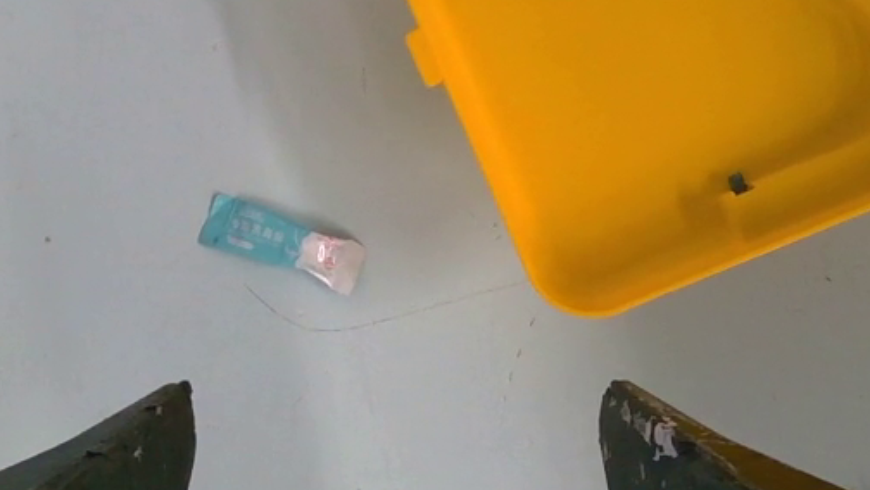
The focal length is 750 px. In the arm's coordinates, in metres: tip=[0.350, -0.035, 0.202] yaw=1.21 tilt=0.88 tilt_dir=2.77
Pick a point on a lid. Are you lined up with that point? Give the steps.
Lid: pixel (715, 54)
Spot straight below the gripper: (395, 353)
Offset right in the picture ≈ 0.113 m
Offset up in the picture ≈ 0.109 m
Picture right, in the arm's axes = (cos(yaw), sin(yaw)) = (cos(1.21), sin(1.21)) = (0.353, 0.936)
Picture up, in the arm's axes = (-sin(yaw), cos(yaw)) = (-0.936, 0.353)
Move = offset right × picture right + offset up × picture up = 0.113 × (0.353, 0.936) + 0.109 × (-0.936, 0.353) = (-0.062, 0.144) m
Goal = tip + move = (0.350, -0.035) + (-0.062, 0.144) = (0.288, 0.109) m
Distance to move = √((-0.062)² + 0.144²) = 0.157 m
Lined up (within 0.02 m)? 0.157 ≥ 0.02, so no
